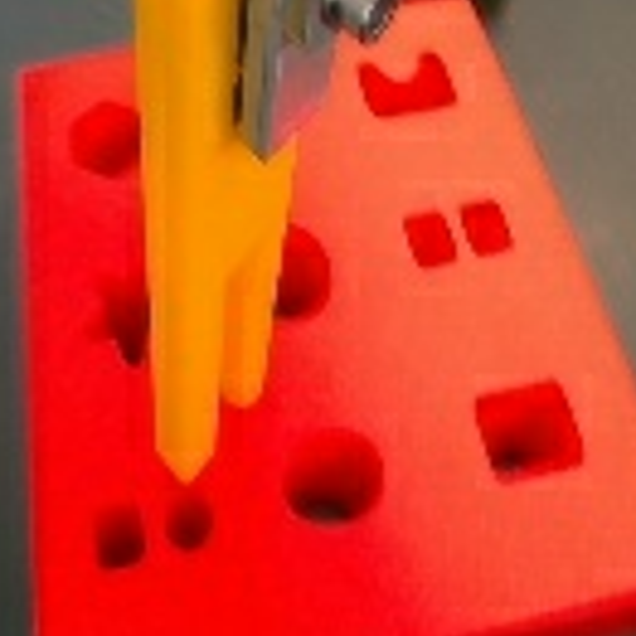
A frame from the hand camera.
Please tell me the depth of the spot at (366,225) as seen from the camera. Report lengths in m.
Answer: 0.333
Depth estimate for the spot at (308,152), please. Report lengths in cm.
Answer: 34.6
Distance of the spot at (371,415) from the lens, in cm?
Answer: 29.8
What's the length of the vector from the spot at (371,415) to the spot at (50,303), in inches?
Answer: 5.2
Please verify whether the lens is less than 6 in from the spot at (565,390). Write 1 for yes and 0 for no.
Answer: 0
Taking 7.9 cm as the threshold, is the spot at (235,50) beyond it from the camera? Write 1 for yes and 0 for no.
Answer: 1
